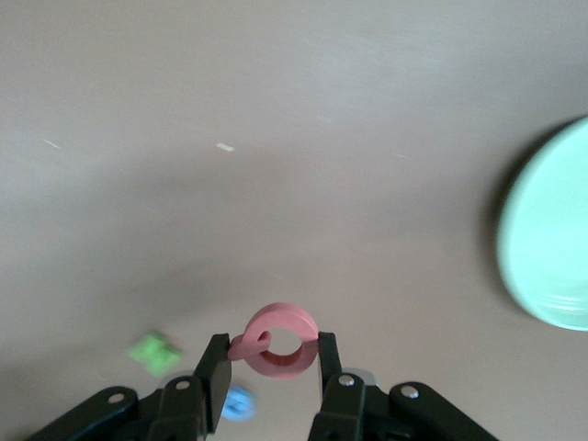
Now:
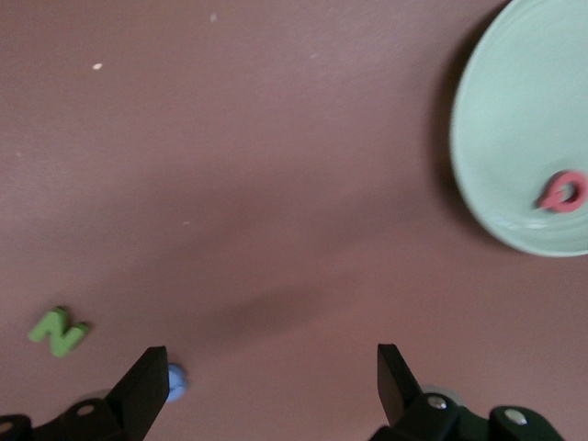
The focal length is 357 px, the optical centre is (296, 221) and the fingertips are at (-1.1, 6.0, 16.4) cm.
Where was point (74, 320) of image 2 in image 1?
[166, 344]
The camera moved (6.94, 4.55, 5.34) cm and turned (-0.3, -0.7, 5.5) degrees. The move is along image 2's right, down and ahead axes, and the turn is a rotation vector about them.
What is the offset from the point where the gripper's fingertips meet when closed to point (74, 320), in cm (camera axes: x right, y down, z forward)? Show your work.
Match in image 1: (166, 344)
Lens distortion: small
Without the rotation = (166, 344) rotated by (0.3, 0.7, -5.5) degrees = (183, 353)
Shift in x = 183 - 74 = 109 px
Pixels from centre = 183 - 296 = -113 px
Depth = (focal length * move right - pixels from centre * move ahead) / shift = (357 * 6.94 - (-113) * 5.34) / 109 = (2477.58 - (-603.42)) / 109 = 3081 / 109 = 28.3 cm
Right of the camera: about -17.8 cm
Down from the camera: about 7.9 cm
From the fingertips = (right, down, depth) - fingertips = (-17.8, 7.9, 28.3) - (-1.1, 6.0, 16.4) = (-16.7, 1.9, 11.9) cm
Would the fingertips close on that exact spot? no
